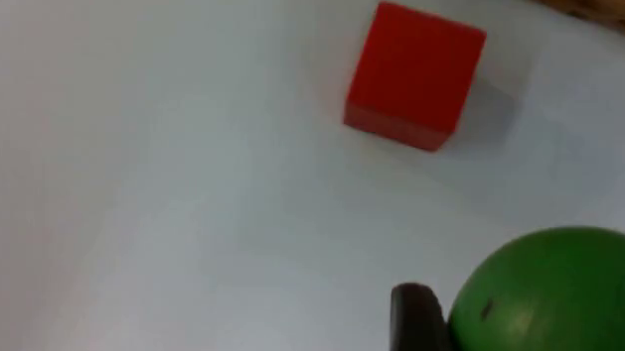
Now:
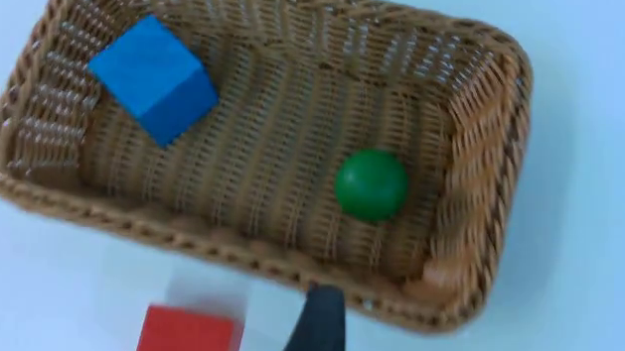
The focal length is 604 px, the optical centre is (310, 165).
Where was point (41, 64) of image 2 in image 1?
out of view
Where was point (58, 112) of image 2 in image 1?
out of view
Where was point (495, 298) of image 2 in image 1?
out of view
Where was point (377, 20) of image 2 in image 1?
out of view
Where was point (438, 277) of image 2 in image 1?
out of view
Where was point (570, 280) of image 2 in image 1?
out of view
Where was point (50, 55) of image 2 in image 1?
out of view
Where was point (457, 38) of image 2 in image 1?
out of view
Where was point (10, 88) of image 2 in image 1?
out of view
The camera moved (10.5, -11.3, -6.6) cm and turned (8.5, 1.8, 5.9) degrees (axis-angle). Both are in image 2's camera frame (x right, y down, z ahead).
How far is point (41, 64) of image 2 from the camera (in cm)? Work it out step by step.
In image 1: out of view, so can't triangulate
Estimated depth ≈ 37.0 cm
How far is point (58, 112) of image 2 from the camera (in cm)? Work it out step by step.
In image 1: out of view, so can't triangulate
Estimated depth ≈ 38.6 cm
